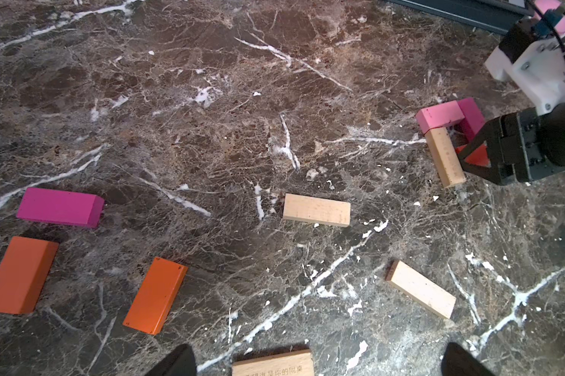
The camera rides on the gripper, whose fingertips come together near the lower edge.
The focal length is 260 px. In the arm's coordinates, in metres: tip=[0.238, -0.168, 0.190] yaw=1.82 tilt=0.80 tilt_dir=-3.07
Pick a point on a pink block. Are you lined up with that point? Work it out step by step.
Pink block: at (47, 205)
Going straight down, the gripper lands at: (284, 322)
Error right in the image ≈ -0.226 m
Error up in the image ≈ 0.100 m
Image right, in the arm's axes = (cos(yaw), sin(yaw)) = (cos(1.82), sin(1.82)) = (-0.247, 0.969)
Image up, in the arm's axes = (-sin(yaw), cos(yaw)) = (-0.969, -0.247)
Move = error right × image right + error up × image up = -0.226 × (-0.247, 0.969) + 0.100 × (-0.969, -0.247) = (-0.041, -0.244) m
Goal = tip + move = (0.238, -0.168) + (-0.041, -0.244) = (0.197, -0.412) m
Distance to move = √((-0.041)² + (-0.244)²) = 0.247 m
Lined up (within 0.02 m)? 0.247 ≥ 0.02, so no
